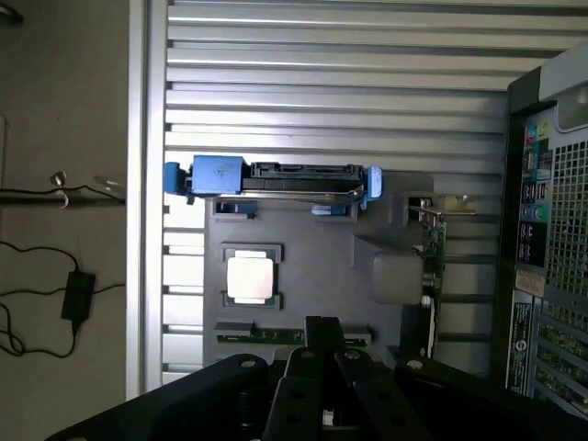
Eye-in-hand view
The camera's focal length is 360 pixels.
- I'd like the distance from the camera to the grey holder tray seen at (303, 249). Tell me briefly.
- Depth: 34.6cm.
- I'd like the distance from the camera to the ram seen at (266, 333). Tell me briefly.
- Depth: 34.3cm.
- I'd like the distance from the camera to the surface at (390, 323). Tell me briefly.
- Depth: 34.7cm.
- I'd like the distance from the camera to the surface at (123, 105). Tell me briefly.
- Depth: 119.6cm.
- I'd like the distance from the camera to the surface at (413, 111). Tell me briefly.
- Depth: 34.6cm.
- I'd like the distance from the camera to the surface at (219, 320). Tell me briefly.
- Depth: 34.9cm.
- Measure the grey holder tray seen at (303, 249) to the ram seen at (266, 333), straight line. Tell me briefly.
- Looks like 8.7cm.
